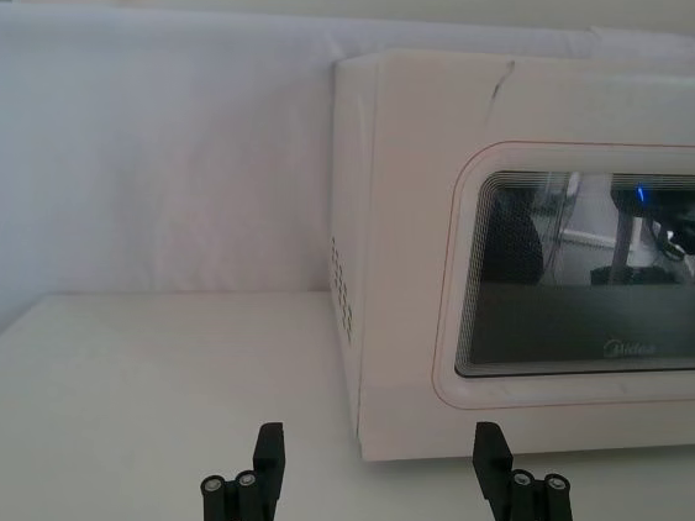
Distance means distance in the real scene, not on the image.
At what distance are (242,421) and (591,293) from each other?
10.26 inches

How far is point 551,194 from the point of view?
0.840 feet

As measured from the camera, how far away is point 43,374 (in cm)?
40.4

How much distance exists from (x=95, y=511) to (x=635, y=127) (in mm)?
369

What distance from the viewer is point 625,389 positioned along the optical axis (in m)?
0.30

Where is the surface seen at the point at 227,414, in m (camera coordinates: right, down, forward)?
(-0.093, 0.119, 0.376)

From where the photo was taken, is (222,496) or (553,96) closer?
(222,496)

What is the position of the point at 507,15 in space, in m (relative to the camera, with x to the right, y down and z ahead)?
(0.197, -0.301, 0.601)

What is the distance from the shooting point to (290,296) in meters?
0.56

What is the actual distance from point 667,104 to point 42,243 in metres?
0.57

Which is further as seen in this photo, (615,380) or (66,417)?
(66,417)

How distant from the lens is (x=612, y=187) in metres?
0.26

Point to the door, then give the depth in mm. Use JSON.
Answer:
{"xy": [421, 284], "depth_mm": 263}

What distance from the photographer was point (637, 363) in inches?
11.98

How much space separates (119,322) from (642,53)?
0.61 meters

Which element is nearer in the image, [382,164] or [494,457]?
[494,457]

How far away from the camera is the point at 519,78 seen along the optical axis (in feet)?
0.74

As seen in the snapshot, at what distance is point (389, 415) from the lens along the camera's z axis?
11.49 inches
